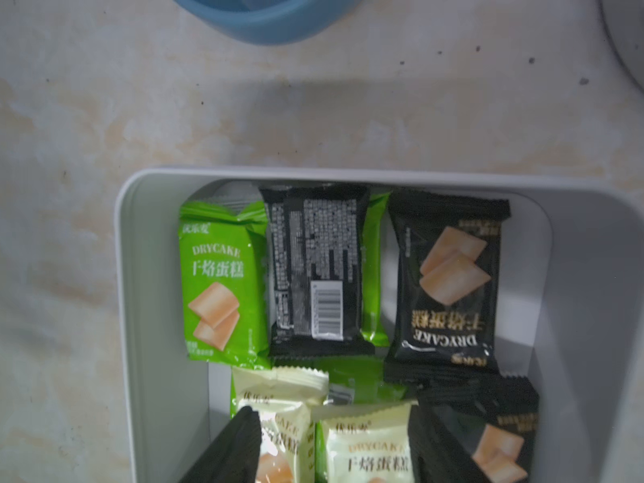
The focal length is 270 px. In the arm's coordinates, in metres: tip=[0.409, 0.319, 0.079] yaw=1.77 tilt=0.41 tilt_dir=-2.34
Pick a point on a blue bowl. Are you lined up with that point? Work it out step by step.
Blue bowl: pixel (263, 21)
Where the gripper would land: (354, 356)
Error right in the image: about -0.034 m
Error up in the image: about 0.129 m
Image right, in the arm's axes = (cos(yaw), sin(yaw)) = (cos(1.77), sin(1.77)) = (-0.198, 0.980)
Image up, in the arm's axes = (-sin(yaw), cos(yaw)) = (-0.980, -0.198)
Move = error right * image right + error up * image up = -0.034 * (-0.198, 0.980) + 0.129 * (-0.980, -0.198) = (-0.120, -0.059) m
New position = tip + move = (0.409, 0.319) + (-0.120, -0.059) = (0.289, 0.260) m
Length of the move = sqrt((-0.120)^2 + (-0.059)^2) = 0.134 m
Lined up (within 0.02 m)? 0.134 >= 0.02, so no
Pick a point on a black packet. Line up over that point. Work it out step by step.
Black packet: pixel (444, 284)
Where the gripper would land: (354, 356)
Error right in the image: about 0.040 m
Error up in the image: about 0.033 m
Image right, in the arm's axes = (cos(yaw), sin(yaw)) = (cos(1.77), sin(1.77)) = (-0.198, 0.980)
Image up, in the arm's axes = (-sin(yaw), cos(yaw)) = (-0.980, -0.198)
Move = error right * image right + error up * image up = 0.040 * (-0.198, 0.980) + 0.033 * (-0.980, -0.198) = (-0.040, 0.033) m
New position = tip + move = (0.409, 0.319) + (-0.040, 0.033) = (0.369, 0.352) m
Length of the move = sqrt((-0.040)^2 + 0.033^2) = 0.052 m
Already lined up (within 0.02 m)? 0.052 >= 0.02, so no
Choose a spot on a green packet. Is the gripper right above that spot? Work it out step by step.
Green packet: pixel (223, 276)
Where the gripper would land: (354, 356)
Error right in the image: about -0.065 m
Error up in the image: about 0.033 m
Image right, in the arm's axes = (cos(yaw), sin(yaw)) = (cos(1.77), sin(1.77)) = (-0.198, 0.980)
Image up, in the arm's axes = (-sin(yaw), cos(yaw)) = (-0.980, -0.198)
Move = error right * image right + error up * image up = -0.065 * (-0.198, 0.980) + 0.033 * (-0.980, -0.198) = (-0.019, -0.070) m
New position = tip + move = (0.409, 0.319) + (-0.019, -0.070) = (0.390, 0.249) m
Length of the move = sqrt((-0.019)^2 + (-0.070)^2) = 0.073 m
Lined up (within 0.02 m)? 0.073 >= 0.02, so no
